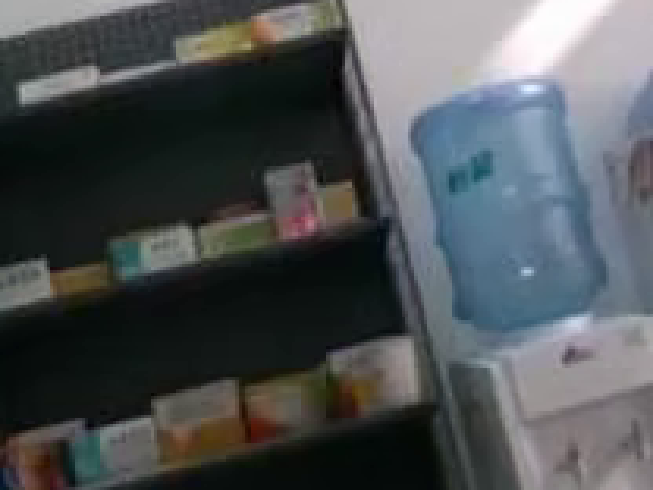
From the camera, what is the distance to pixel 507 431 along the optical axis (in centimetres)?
157.9

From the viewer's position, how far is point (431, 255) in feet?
6.383

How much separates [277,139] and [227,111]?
0.111 meters

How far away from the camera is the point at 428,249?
1.948 metres

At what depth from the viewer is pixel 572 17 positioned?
203.3 cm

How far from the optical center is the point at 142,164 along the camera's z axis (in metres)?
1.939

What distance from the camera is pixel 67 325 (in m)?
1.910

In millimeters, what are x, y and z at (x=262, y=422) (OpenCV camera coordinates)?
(-114, 317, 1830)

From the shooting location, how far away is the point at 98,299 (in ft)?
5.659

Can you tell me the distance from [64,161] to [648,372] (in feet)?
3.596

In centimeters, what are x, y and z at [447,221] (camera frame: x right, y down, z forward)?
(20.2, -3.7, 171.9)

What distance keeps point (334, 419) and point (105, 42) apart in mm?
809

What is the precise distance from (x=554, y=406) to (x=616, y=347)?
139 millimetres

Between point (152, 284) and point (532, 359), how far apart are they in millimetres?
630

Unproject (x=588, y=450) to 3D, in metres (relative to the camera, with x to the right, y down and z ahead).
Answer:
(0.412, 0.324, 1.594)

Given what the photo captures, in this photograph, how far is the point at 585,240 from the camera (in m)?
1.716

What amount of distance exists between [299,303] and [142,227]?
0.323 metres

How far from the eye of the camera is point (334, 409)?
182.7 centimetres
